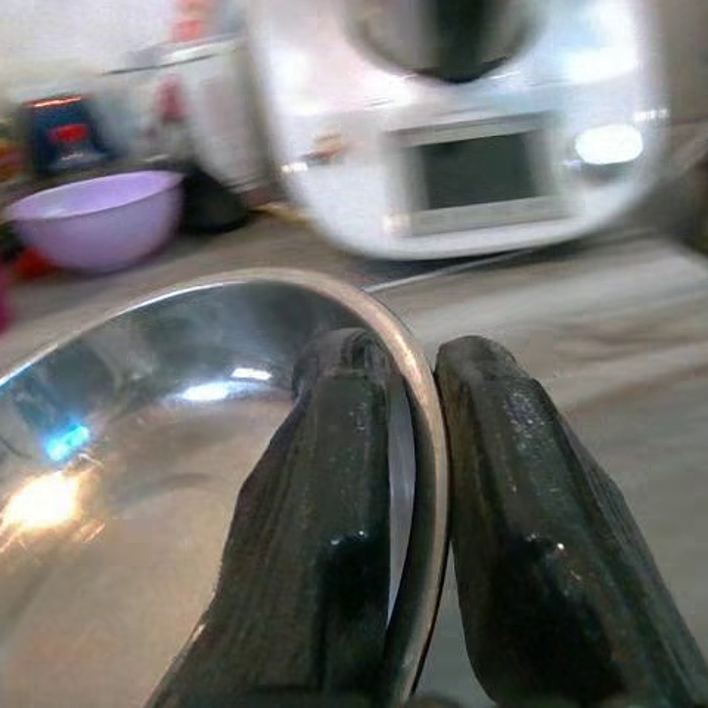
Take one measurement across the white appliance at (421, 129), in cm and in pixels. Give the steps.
True size ≈ 27.8 cm
Opposite edges: (269, 129), (664, 129)
Size in the image = 664 − 269 = 395 px
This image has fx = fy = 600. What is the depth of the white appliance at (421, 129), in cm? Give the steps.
Depth = focal length × true size / size in the image = 600 × 27.8 / 395 = 42.2 cm
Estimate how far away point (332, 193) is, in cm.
42.0
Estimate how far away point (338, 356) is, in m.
0.09
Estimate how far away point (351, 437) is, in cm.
6.9
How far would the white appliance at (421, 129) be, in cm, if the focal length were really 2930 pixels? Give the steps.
Depth = focal length × true size / size in the image = 2930 × 27.8 / 395 = 206.2 cm
